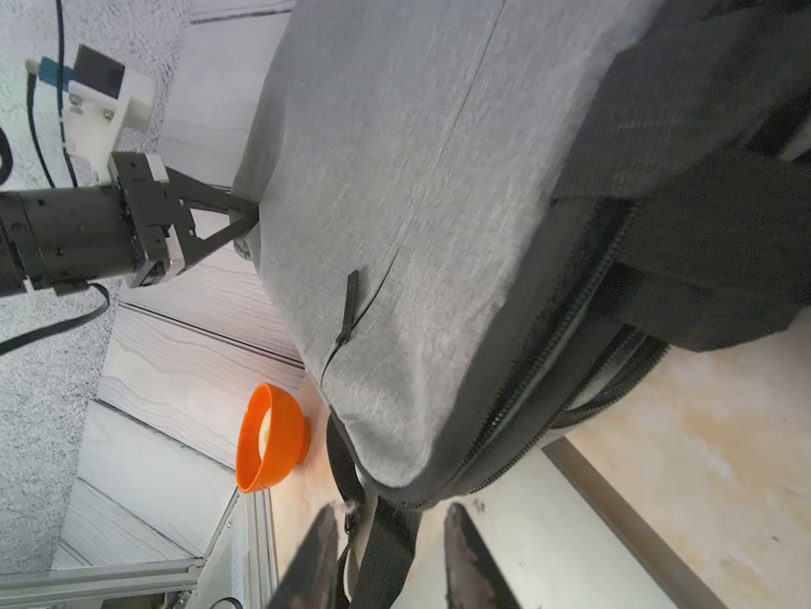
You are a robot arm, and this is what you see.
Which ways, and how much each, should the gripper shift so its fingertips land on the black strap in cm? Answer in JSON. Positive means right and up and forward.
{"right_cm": -0.5, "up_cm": -14.9, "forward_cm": 7.7}
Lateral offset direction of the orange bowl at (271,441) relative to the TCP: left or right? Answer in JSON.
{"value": "left"}
